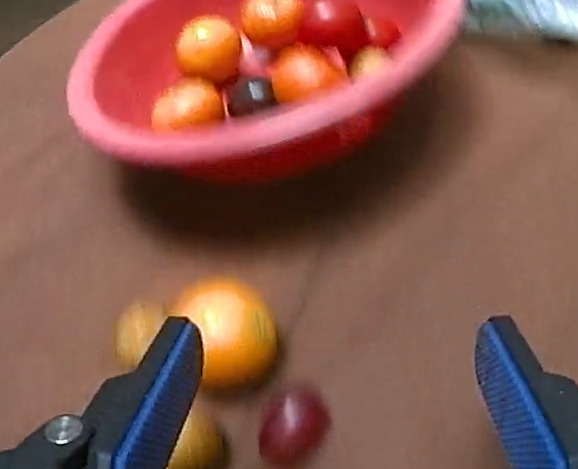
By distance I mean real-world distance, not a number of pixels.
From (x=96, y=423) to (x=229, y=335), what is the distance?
0.278 feet

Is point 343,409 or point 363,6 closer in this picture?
point 343,409

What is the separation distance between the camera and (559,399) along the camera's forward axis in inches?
3.22

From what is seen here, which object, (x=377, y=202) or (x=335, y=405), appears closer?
(x=335, y=405)

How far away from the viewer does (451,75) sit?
0.838 ft

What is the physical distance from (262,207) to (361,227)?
0.154ft

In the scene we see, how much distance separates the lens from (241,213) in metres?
0.236

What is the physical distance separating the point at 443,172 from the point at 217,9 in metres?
0.179

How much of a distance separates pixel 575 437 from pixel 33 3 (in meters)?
2.331

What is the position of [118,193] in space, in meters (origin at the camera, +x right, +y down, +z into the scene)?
(-0.089, -0.020, 0.267)

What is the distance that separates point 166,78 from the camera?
0.293 m

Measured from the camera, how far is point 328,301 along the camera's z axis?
0.198 meters

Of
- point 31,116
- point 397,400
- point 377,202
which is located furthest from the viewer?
point 31,116

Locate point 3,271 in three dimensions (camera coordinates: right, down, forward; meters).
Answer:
(-0.154, 0.022, 0.257)

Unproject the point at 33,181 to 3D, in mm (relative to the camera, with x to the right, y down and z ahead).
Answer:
(-156, -29, 296)

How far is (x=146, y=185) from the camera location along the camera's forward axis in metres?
0.265

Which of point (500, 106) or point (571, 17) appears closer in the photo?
point (571, 17)

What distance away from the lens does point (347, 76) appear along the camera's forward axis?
23.7cm

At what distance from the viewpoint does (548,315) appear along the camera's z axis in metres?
0.169

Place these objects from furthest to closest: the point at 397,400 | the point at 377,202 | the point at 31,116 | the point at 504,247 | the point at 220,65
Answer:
the point at 31,116
the point at 220,65
the point at 377,202
the point at 504,247
the point at 397,400

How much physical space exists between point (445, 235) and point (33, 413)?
0.187 metres

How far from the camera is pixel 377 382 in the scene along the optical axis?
174mm

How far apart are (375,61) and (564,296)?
0.445ft
